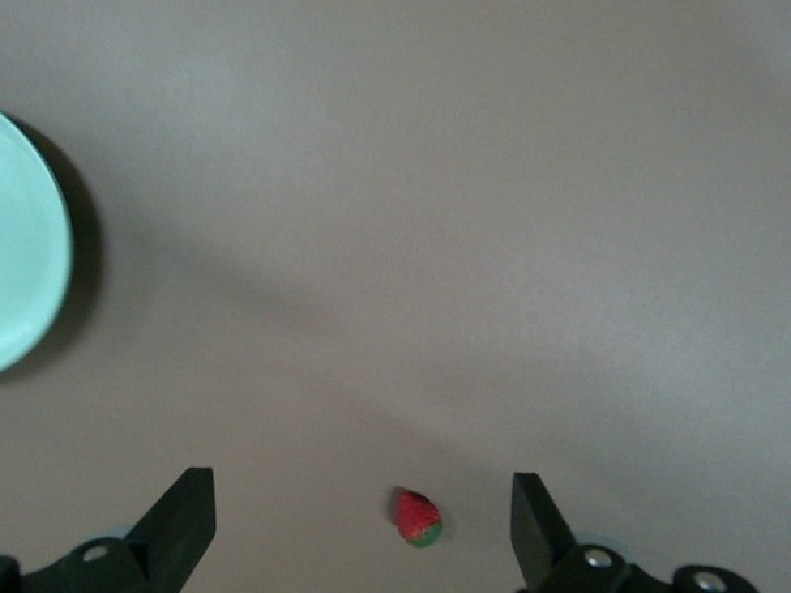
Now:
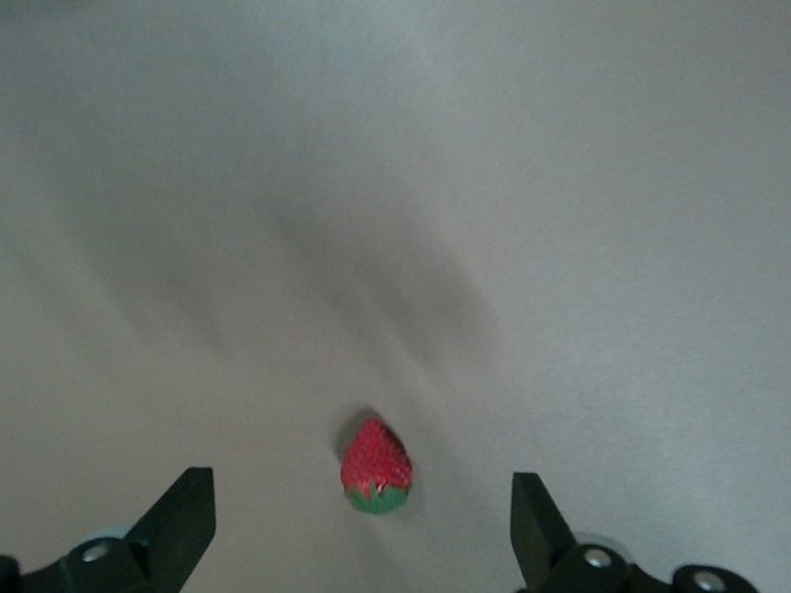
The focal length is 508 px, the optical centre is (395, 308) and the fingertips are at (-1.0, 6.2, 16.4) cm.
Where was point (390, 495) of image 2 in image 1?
[430, 532]
